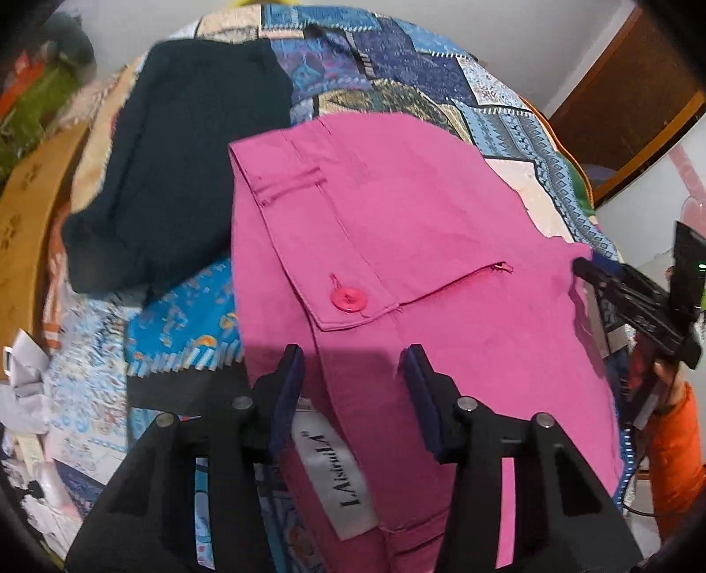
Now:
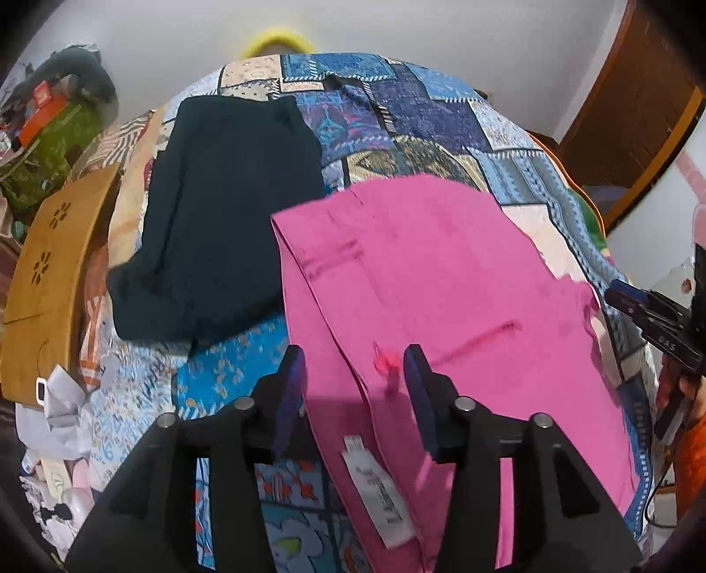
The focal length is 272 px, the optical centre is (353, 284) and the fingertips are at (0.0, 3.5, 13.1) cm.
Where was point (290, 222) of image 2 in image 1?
[248, 149]
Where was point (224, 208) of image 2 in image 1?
[184, 146]
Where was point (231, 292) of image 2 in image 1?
[182, 230]
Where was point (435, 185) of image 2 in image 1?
[412, 124]
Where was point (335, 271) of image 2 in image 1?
[293, 198]
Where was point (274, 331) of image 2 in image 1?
[224, 270]
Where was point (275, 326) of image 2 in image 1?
[225, 265]
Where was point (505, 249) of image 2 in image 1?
[488, 196]
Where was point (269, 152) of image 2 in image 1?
[236, 90]
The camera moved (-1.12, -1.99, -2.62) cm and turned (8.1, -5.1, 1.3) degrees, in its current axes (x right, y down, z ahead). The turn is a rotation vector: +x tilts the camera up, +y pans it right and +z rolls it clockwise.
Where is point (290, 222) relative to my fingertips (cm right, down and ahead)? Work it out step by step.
Match in image 1: (248, 149)
Lens distortion: too large to triangulate
Estimated depth ≈ 21.3 cm
Right of the camera ≈ -5.2 cm
Down from the camera ≈ -5.1 cm
Offset = (right, down, depth) - fingertips = (-5.2, -5.1, 21.3) - (0.0, 3.5, 13.1) = (-5.2, -8.6, 8.2) cm
Between the fingers? no
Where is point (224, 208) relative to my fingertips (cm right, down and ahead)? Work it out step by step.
Match in image 1: (184, 146)
Lens distortion: too large to triangulate
Estimated depth ≈ 24.7 cm
Right of the camera ≈ -13.2 cm
Down from the camera ≈ -7.7 cm
Offset = (right, down, depth) - fingertips = (-13.2, -7.7, 24.7) - (0.0, 3.5, 13.1) = (-13.2, -11.2, 11.6) cm
Between the fingers? no
